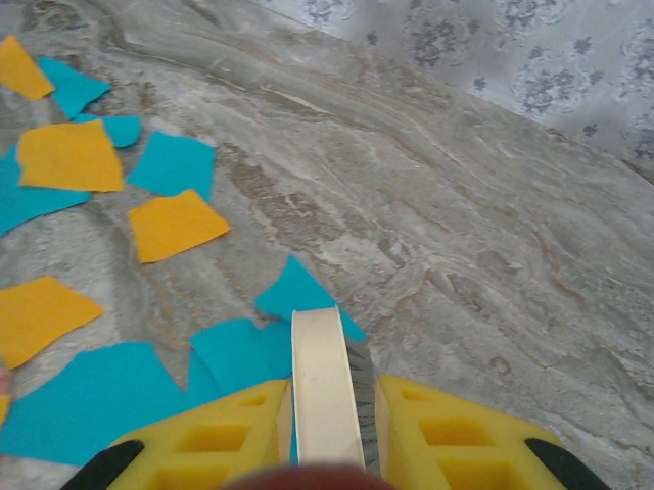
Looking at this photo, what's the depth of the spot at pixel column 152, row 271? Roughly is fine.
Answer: 25 cm
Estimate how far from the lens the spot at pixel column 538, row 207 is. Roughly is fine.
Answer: 34 cm
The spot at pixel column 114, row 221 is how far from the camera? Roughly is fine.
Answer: 26 cm
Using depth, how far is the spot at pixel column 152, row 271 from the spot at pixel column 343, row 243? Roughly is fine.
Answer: 13 cm
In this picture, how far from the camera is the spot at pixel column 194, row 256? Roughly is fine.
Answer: 26 cm
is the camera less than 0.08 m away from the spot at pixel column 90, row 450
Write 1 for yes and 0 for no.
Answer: 0
